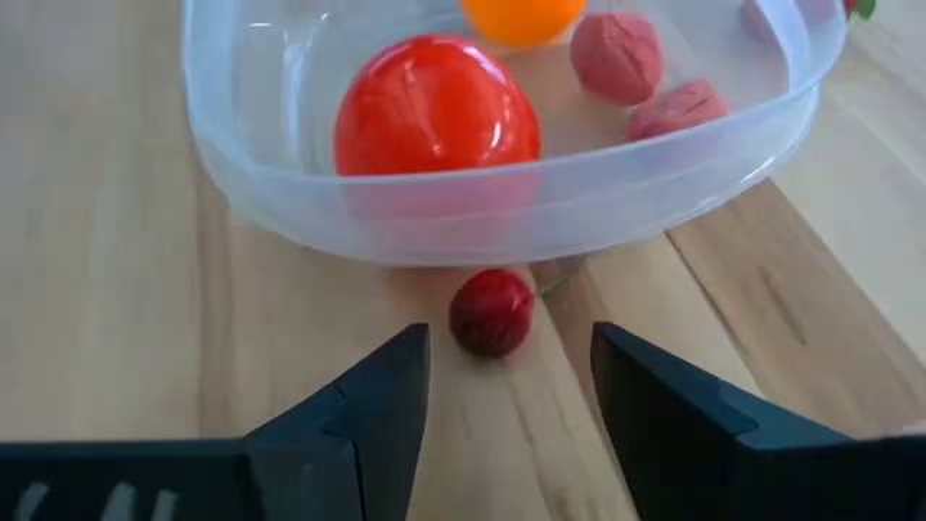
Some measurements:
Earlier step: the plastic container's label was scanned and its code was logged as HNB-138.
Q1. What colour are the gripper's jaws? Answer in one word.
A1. Black

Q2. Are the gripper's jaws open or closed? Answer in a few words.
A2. The jaws are open.

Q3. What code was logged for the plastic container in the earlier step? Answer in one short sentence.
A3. The code logged for the container was HNB-138.

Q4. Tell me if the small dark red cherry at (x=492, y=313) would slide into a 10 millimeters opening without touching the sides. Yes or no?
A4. no

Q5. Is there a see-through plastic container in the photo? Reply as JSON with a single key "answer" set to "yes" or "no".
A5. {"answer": "yes"}

